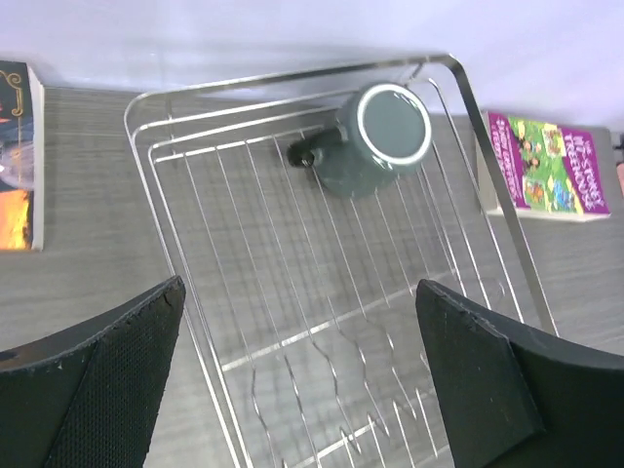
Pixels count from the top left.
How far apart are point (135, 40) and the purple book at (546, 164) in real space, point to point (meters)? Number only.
0.502

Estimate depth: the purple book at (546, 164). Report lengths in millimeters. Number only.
507

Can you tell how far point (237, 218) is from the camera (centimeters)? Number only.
38.0

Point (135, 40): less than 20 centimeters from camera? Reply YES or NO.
NO.

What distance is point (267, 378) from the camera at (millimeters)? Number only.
369

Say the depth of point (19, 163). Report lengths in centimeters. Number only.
29.8

